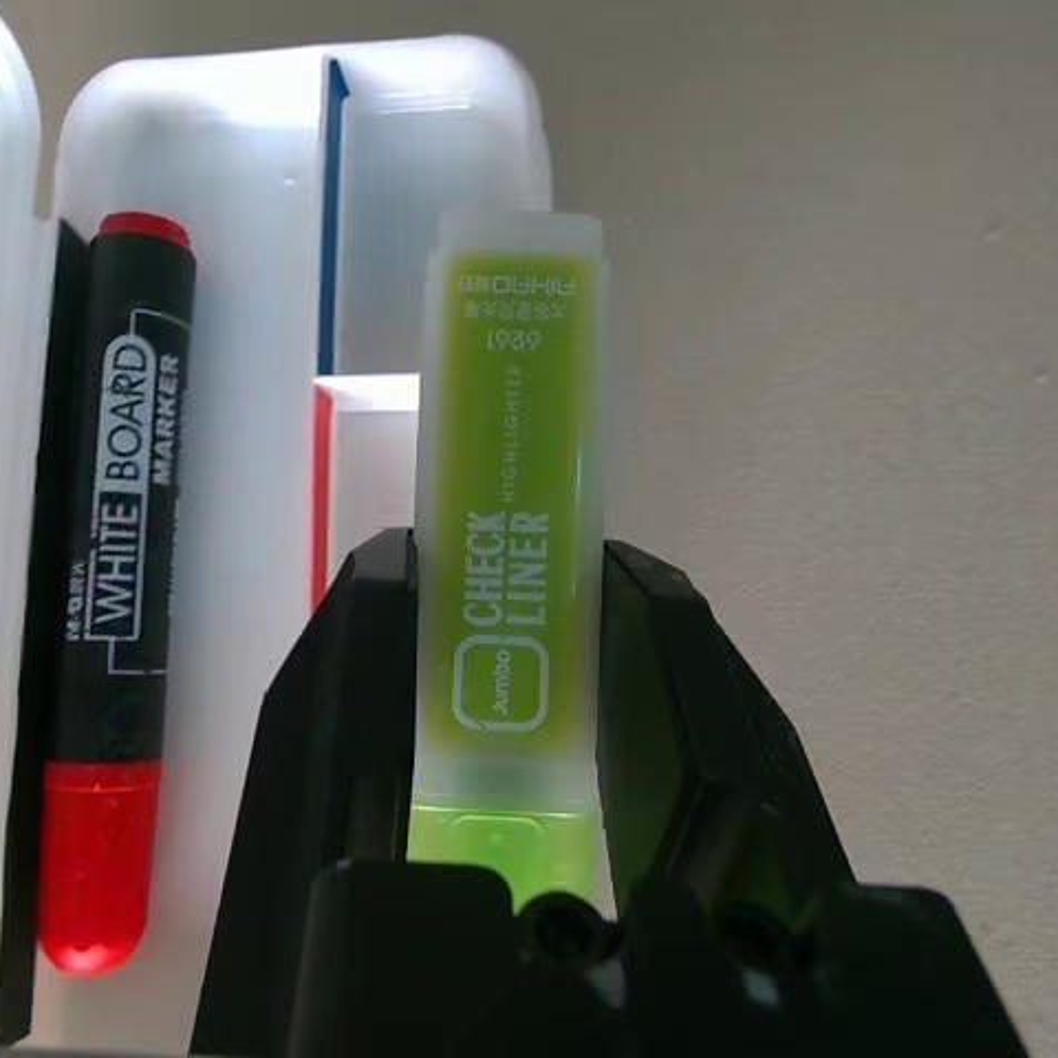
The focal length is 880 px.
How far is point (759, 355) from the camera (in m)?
0.153
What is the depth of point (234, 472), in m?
0.153
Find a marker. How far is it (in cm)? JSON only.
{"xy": [117, 620], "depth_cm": 14.0}
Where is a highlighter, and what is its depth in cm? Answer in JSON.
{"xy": [514, 527], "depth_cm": 10.6}
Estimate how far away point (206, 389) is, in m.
0.157
